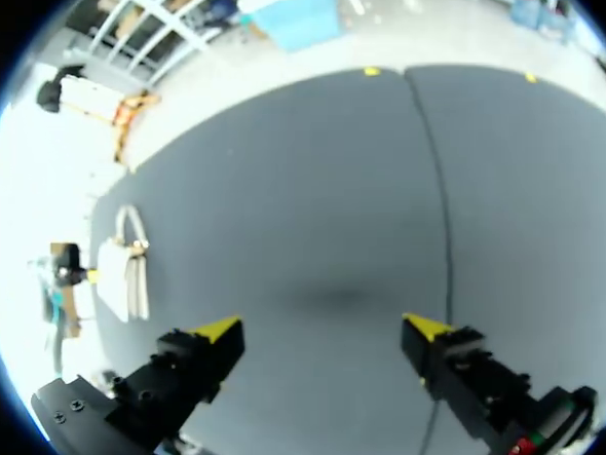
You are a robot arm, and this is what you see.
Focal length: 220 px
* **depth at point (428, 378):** 0.063 metres
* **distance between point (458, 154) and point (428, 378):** 0.208 metres
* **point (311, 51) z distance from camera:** 1.194 metres
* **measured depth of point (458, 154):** 0.174 metres
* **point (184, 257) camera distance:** 0.297 metres
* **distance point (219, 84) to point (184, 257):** 1.838 metres
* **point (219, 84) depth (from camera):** 1.496 metres
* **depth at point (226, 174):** 0.281 metres
